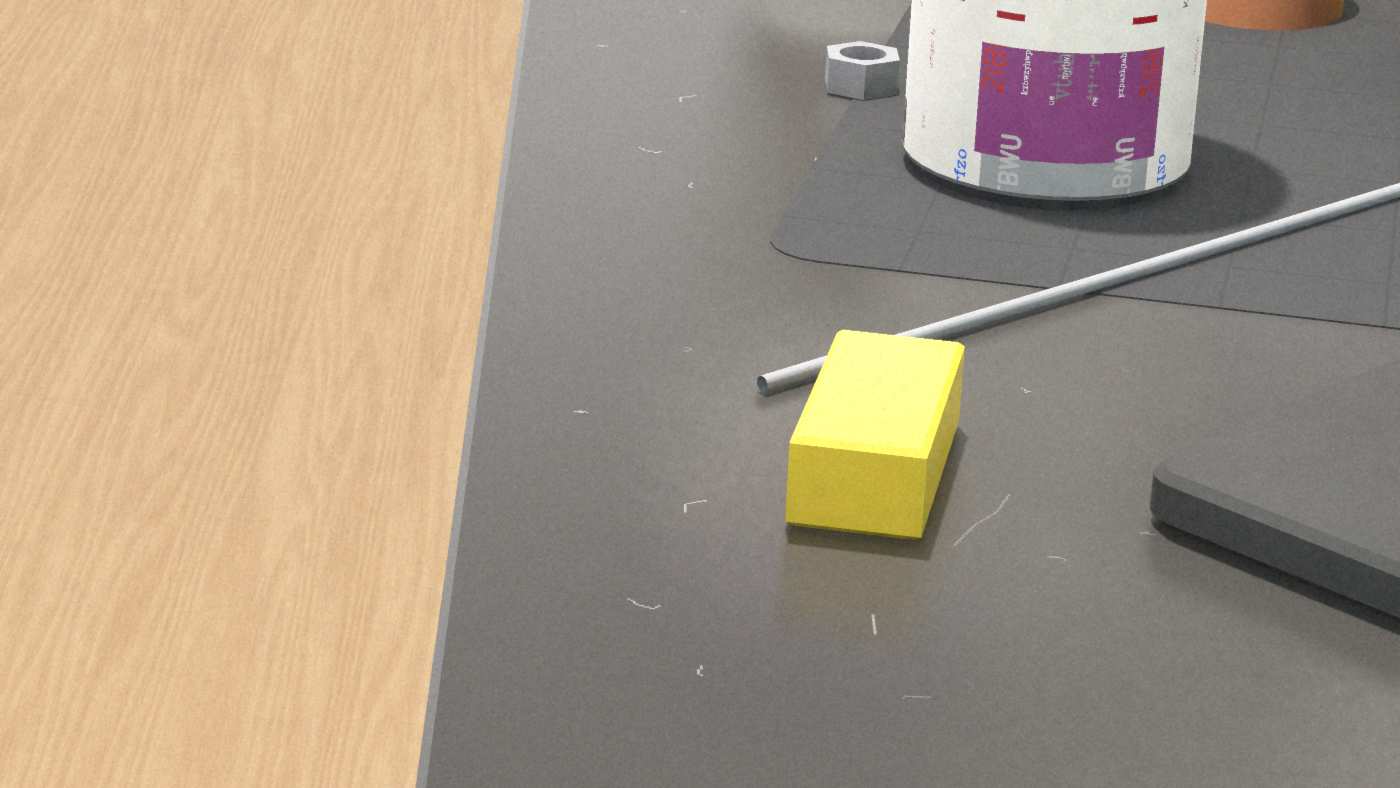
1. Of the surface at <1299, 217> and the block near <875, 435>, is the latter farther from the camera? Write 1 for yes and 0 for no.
0
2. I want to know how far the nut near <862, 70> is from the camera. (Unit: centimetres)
91.5
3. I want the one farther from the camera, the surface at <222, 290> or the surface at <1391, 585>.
surface at <222, 290>
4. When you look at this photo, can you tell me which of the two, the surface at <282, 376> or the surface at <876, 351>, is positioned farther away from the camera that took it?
surface at <282, 376>
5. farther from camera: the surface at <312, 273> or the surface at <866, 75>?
surface at <312, 273>
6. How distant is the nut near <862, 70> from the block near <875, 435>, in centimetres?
27.2
